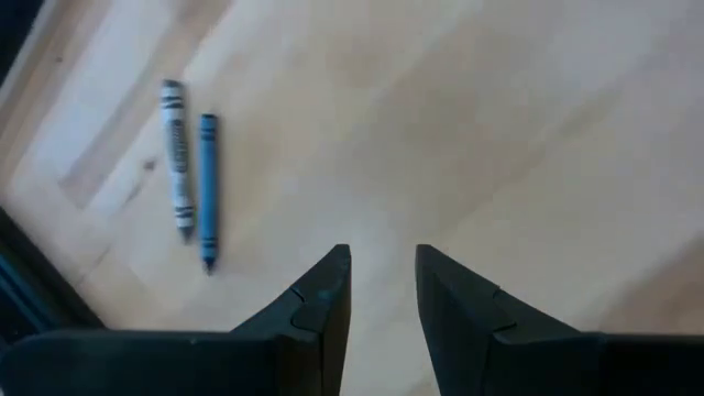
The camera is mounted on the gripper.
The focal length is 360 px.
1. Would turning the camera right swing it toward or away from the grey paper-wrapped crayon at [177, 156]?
away from
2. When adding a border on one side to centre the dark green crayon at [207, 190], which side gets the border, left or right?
left
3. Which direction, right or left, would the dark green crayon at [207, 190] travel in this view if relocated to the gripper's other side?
right
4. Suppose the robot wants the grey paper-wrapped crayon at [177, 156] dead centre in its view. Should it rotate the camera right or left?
left
